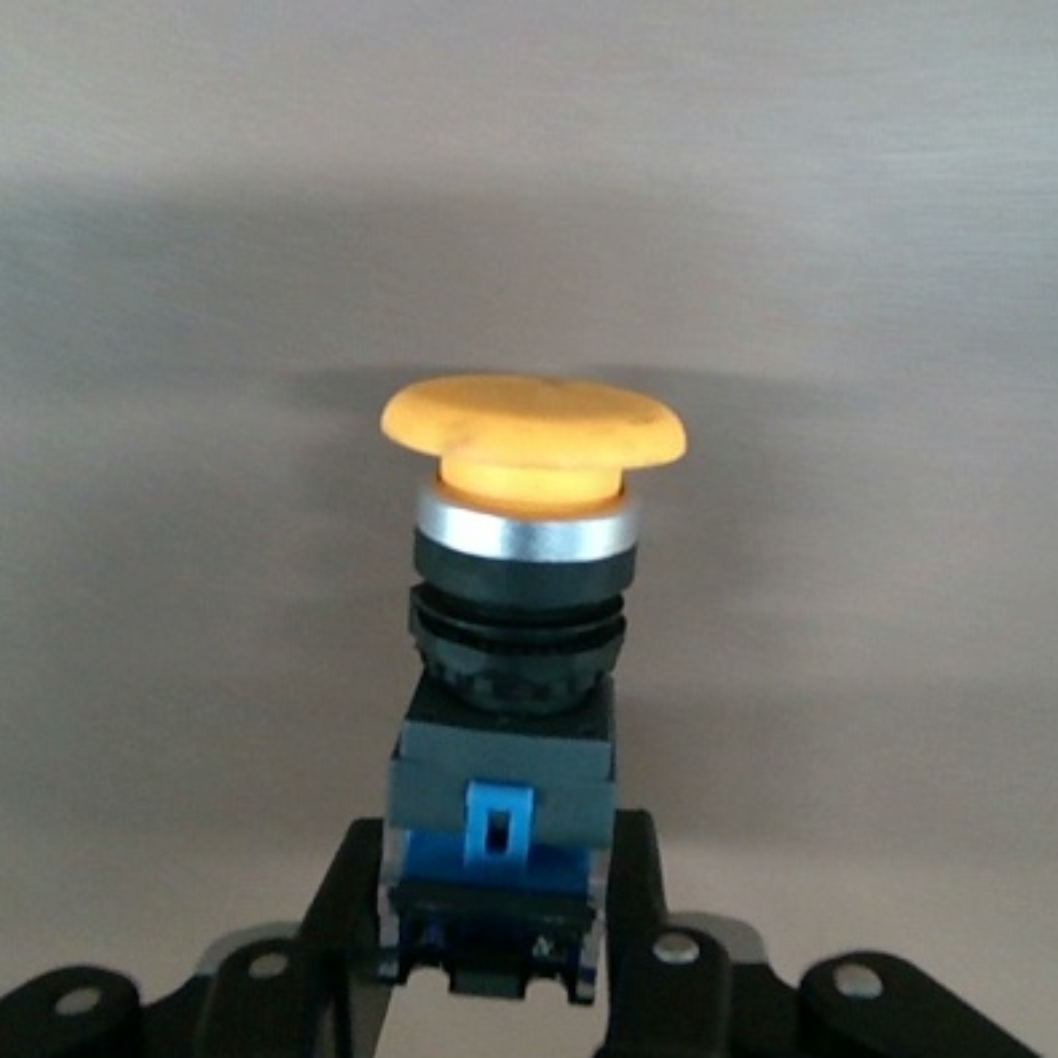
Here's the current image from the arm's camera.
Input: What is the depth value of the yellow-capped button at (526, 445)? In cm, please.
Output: 12.8 cm
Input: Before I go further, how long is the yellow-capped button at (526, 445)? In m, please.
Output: 0.036 m
